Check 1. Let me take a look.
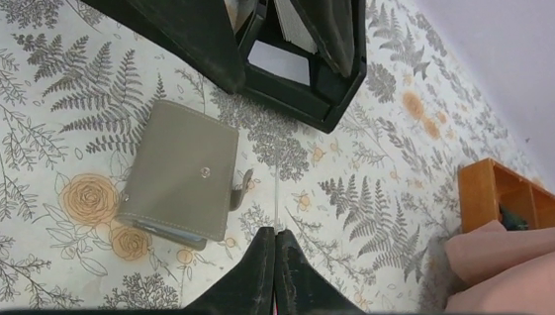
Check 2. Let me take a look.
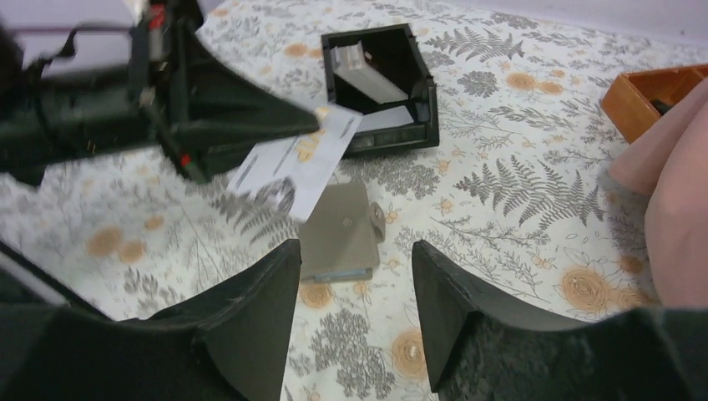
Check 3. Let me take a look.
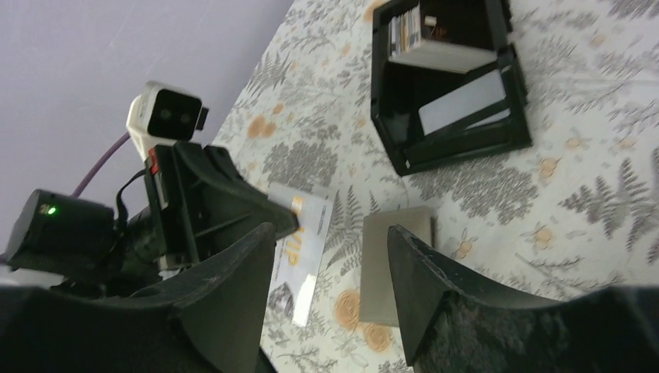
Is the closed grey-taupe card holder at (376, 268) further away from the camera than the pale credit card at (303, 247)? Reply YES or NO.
YES
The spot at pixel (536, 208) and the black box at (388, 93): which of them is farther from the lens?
the black box at (388, 93)
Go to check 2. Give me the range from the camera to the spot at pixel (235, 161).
about 24.0 centimetres
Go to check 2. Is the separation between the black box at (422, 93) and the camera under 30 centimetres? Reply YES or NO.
NO
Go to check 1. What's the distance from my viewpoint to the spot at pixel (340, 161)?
about 45.9 centimetres
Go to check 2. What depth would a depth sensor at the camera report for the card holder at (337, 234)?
about 36.4 centimetres
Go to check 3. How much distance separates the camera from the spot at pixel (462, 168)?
about 32.2 centimetres
